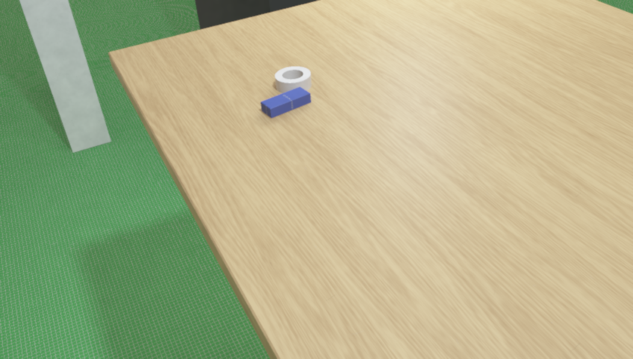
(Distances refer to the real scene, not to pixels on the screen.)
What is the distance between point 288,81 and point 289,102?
about 2.1 inches
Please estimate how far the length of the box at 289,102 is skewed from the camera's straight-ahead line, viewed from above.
about 58°
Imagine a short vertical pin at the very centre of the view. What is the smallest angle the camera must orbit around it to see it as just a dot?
about 54°
